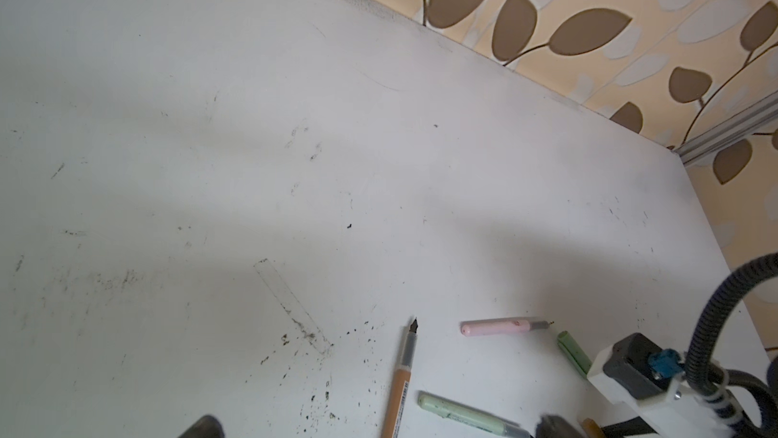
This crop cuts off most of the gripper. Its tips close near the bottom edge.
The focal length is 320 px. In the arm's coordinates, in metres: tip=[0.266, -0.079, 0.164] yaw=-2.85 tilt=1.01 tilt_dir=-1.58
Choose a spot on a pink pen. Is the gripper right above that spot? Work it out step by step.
Pink pen: pixel (500, 325)
Going straight down, the gripper lands at: (284, 432)
Offset right in the image: about 0.196 m
Offset up in the image: about 0.085 m
Image right, in the arm's axes = (cos(yaw), sin(yaw)) = (cos(-2.85), sin(-2.85)) = (-0.958, -0.287)
Image up, in the arm's axes = (-sin(yaw), cos(yaw)) = (0.287, -0.958)
Move = offset right * image right + offset up * image up = 0.196 * (-0.958, -0.287) + 0.085 * (0.287, -0.958) = (-0.163, -0.138) m
Goal = tip + move = (0.266, -0.079) + (-0.163, -0.138) = (0.103, -0.217) m
Length of the move = sqrt((-0.163)^2 + (-0.138)^2) = 0.214 m
Lined up (within 0.02 m)? 0.214 >= 0.02, so no
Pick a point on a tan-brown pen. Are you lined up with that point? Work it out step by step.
Tan-brown pen: pixel (404, 369)
Going straight down, the gripper lands at: (284, 432)
Offset right in the image: about 0.088 m
Offset up in the image: about 0.042 m
Image right, in the arm's axes = (cos(yaw), sin(yaw)) = (cos(-2.85), sin(-2.85)) = (-0.958, -0.287)
Image up, in the arm's axes = (-sin(yaw), cos(yaw)) = (0.287, -0.958)
Move = offset right * image right + offset up * image up = 0.088 * (-0.958, -0.287) + 0.042 * (0.287, -0.958) = (-0.072, -0.065) m
Goal = tip + move = (0.266, -0.079) + (-0.072, -0.065) = (0.194, -0.144) m
Length of the move = sqrt((-0.072)^2 + (-0.065)^2) = 0.097 m
Lined up (within 0.02 m)? 0.097 >= 0.02, so no
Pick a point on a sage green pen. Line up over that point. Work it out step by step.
Sage green pen: pixel (477, 419)
Going straight down, the gripper lands at: (284, 432)
Offset right in the image: about 0.157 m
Offset up in the image: about 0.007 m
Image right, in the arm's axes = (cos(yaw), sin(yaw)) = (cos(-2.85), sin(-2.85)) = (-0.958, -0.287)
Image up, in the arm's axes = (-sin(yaw), cos(yaw)) = (0.287, -0.958)
Move = offset right * image right + offset up * image up = 0.157 * (-0.958, -0.287) + 0.007 * (0.287, -0.958) = (-0.148, -0.052) m
Goal = tip + move = (0.266, -0.079) + (-0.148, -0.052) = (0.118, -0.131) m
Length of the move = sqrt((-0.148)^2 + (-0.052)^2) = 0.157 m
Lined up already (within 0.02 m)? 0.157 >= 0.02, so no
